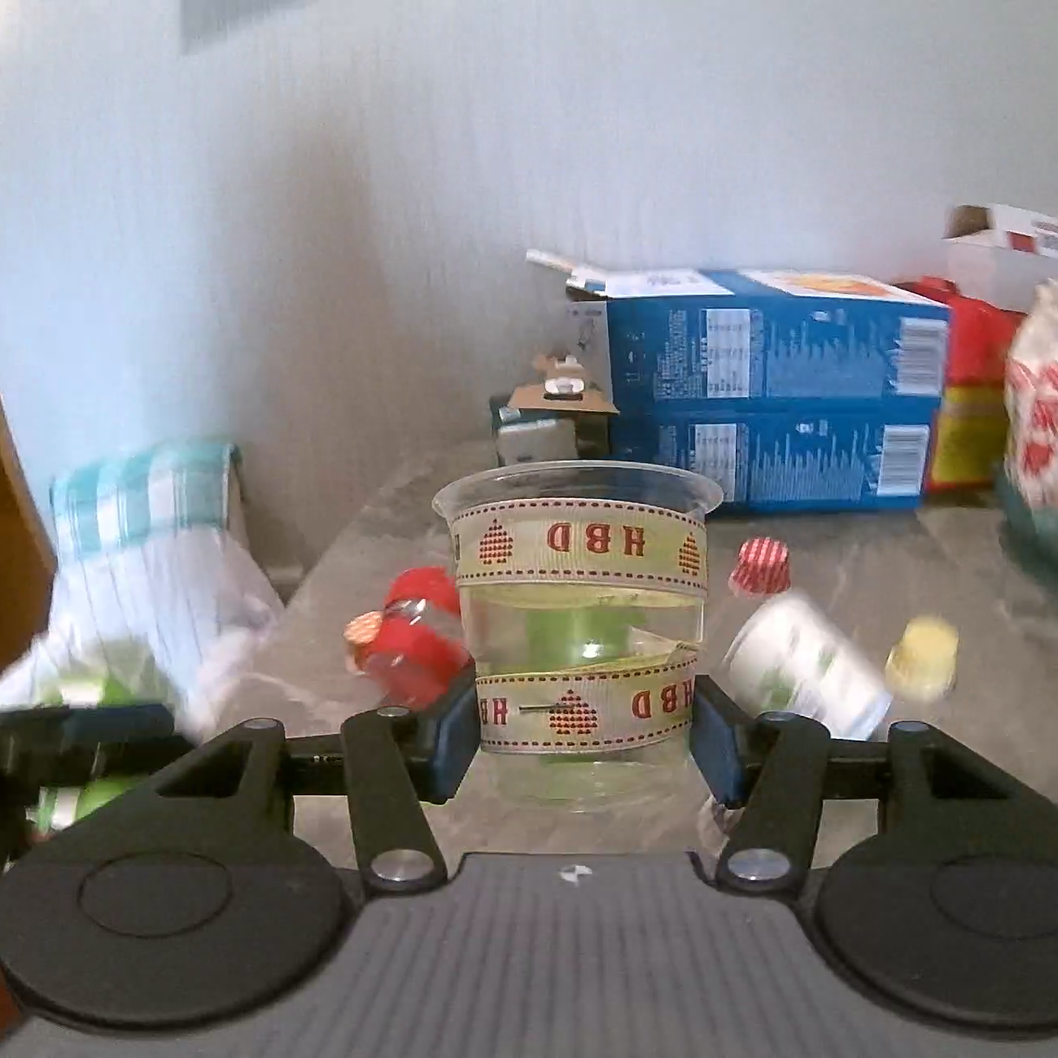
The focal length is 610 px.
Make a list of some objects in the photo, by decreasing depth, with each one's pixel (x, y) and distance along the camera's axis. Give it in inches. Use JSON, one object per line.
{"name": "checkered cloth", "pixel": [105, 506], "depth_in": 29.5}
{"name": "small cardboard box", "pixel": [533, 423], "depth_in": 25.3}
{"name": "blue cardboard box", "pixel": [819, 455], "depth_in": 20.5}
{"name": "blue cardboard box", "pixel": [678, 340], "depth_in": 18.7}
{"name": "red checkered lid", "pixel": [762, 567], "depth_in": 16.9}
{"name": "yellow bottle cap", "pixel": [921, 667], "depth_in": 13.1}
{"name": "white plastic bottle", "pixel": [788, 656], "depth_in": 11.6}

